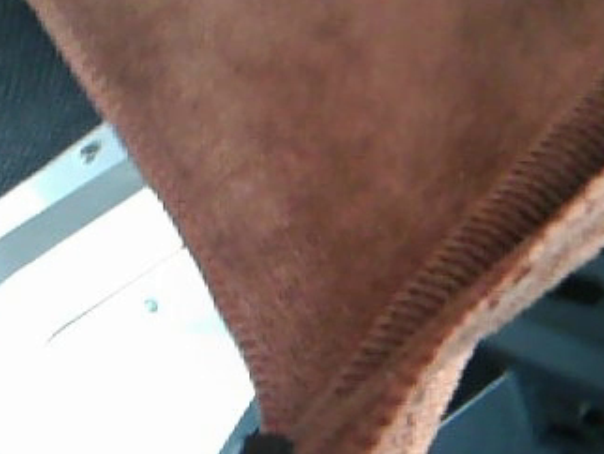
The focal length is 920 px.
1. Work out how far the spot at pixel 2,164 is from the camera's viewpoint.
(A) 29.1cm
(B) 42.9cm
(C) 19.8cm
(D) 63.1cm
(C)
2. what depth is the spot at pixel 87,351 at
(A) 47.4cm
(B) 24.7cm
(A)
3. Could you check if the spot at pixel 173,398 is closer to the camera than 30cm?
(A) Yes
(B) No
(B)
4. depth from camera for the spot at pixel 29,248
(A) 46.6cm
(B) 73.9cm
(A)
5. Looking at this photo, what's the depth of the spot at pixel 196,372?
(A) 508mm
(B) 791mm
(A)
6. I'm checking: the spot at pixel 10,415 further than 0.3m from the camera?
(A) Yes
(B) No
(A)
